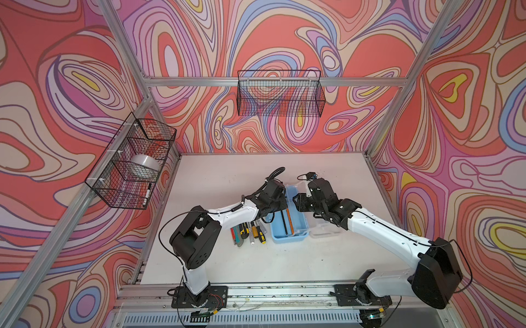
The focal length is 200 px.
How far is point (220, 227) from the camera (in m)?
0.48
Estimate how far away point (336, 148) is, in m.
1.27
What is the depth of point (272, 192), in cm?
70.3
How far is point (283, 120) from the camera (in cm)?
111.8
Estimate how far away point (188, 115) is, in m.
1.07
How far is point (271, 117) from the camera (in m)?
1.11
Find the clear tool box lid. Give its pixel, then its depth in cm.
(322, 227), 81.5 cm
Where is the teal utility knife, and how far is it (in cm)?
(239, 239), 87.8 cm
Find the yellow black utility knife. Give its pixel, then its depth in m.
(244, 233), 0.889 m
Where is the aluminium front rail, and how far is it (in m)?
(283, 305), 0.737 m
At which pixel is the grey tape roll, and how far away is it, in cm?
(147, 165), 73.2 cm
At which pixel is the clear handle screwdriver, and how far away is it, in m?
(261, 226), 0.918 m
